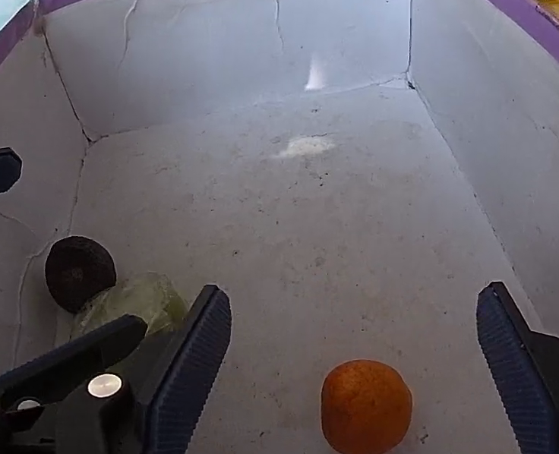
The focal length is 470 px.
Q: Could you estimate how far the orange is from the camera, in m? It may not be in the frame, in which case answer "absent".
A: The orange appears at a camera distance of 0.153m.
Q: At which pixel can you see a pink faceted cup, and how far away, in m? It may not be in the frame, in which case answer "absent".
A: absent
